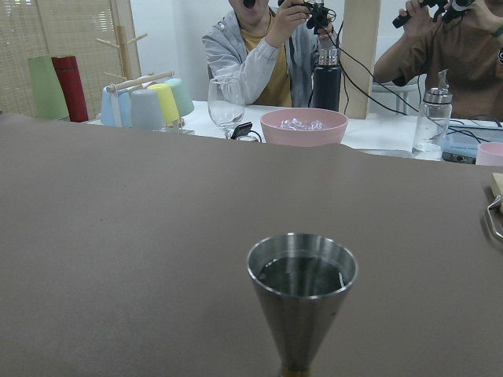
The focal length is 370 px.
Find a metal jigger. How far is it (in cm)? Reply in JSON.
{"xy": [301, 304], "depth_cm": 13.7}
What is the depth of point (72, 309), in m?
0.294
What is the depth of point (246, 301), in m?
0.298
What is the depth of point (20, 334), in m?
0.272
